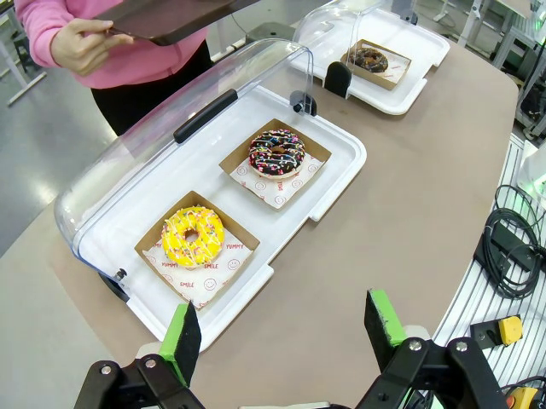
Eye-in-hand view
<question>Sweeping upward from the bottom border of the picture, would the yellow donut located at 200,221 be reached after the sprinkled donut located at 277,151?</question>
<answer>no</answer>
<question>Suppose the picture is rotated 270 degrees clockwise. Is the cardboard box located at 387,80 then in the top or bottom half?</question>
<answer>top</answer>
